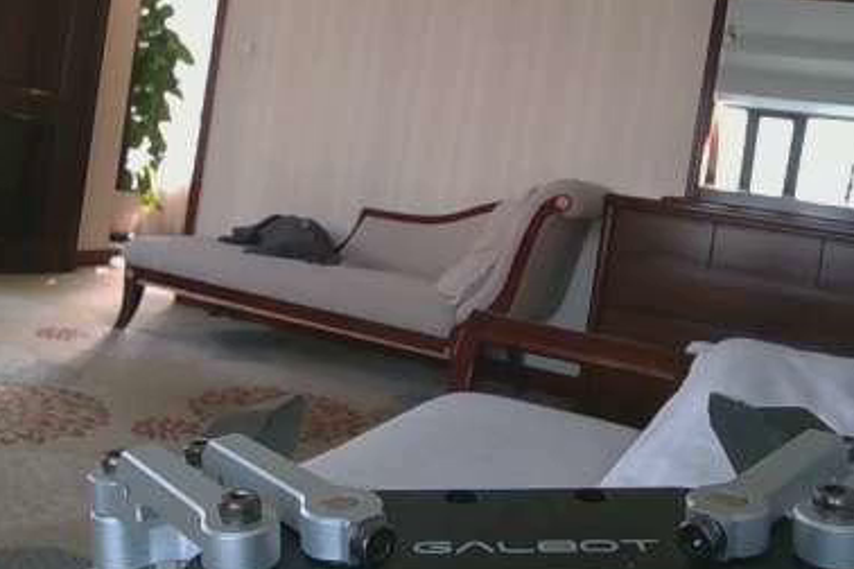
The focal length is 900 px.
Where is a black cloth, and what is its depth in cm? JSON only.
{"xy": [283, 235], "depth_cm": 388.5}
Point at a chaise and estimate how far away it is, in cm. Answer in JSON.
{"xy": [448, 281], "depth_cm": 346.1}
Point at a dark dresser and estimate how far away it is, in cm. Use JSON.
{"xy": [690, 274], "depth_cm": 317.0}
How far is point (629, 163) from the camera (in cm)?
373.0
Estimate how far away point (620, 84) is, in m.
3.752
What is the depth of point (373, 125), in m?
4.145
